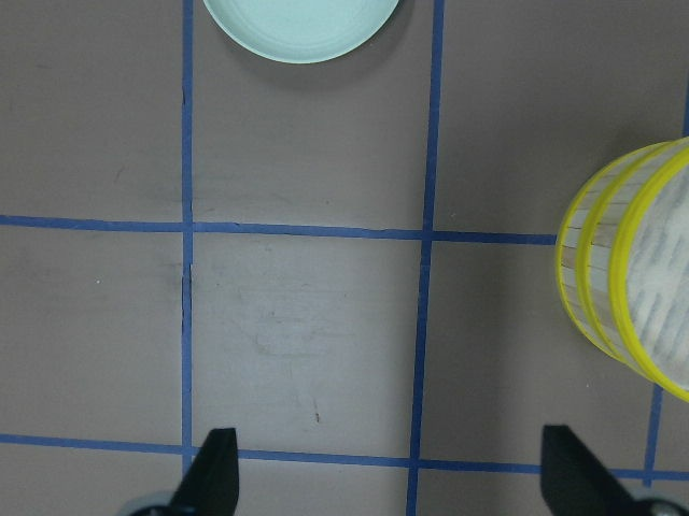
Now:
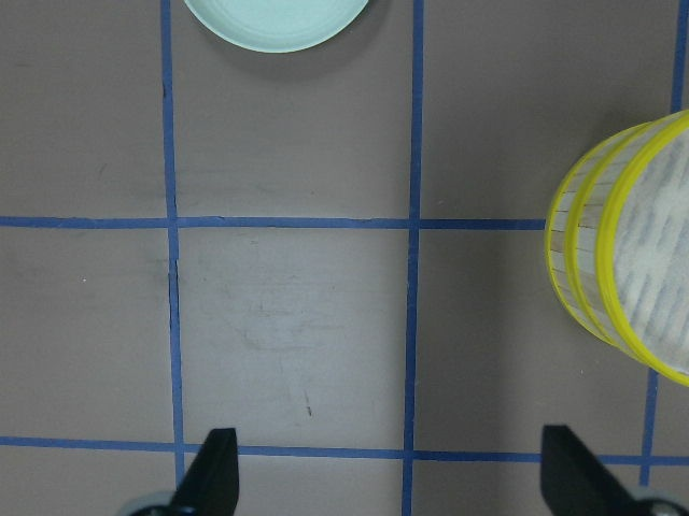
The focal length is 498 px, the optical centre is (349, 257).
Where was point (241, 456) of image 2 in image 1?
[247, 459]
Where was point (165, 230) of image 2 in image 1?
[180, 234]
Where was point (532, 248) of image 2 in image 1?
[542, 263]
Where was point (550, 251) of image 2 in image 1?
[561, 266]
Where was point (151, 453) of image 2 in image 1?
[158, 455]
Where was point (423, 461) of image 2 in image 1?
[429, 470]
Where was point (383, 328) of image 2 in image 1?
[393, 337]
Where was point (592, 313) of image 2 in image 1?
[602, 329]
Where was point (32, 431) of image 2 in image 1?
[40, 430]
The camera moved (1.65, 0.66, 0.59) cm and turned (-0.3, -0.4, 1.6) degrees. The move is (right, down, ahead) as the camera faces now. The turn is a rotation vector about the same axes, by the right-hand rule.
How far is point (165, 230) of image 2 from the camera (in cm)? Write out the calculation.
In image 1: (180, 234)
Lens distortion: small
Without the rotation = (180, 234) rotated by (0.3, 0.4, -1.6) degrees = (183, 236)
Shift in x = 183 − 165 = 18 px
Pixels from centre = 183 − 349 = -166 px
Depth = (focal length × move right − pixels from centre × move ahead) ÷ shift = (498 × 1.65 − (-166) × 0.59) ÷ 18 = (821.7 − (-97.94)) ÷ 18 = 919.64 ÷ 18 = 51.1 cm
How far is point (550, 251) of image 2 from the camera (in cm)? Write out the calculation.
In image 1: (561, 266)
Lens distortion: small
Without the rotation = (561, 266) rotated by (0.3, 0.4, -1.6) degrees = (565, 257)
Shift in x = 565 − 550 = 15 px
Pixels from centre = 565 − 349 = 216 px
Depth = (focal length × move right − pixels from centre × move ahead) ÷ shift = (498 × 1.65 − 216 × 0.59) ÷ 15 = (821.7 − 127.44) ÷ 15 = 694.26 ÷ 15 = 46.3 cm
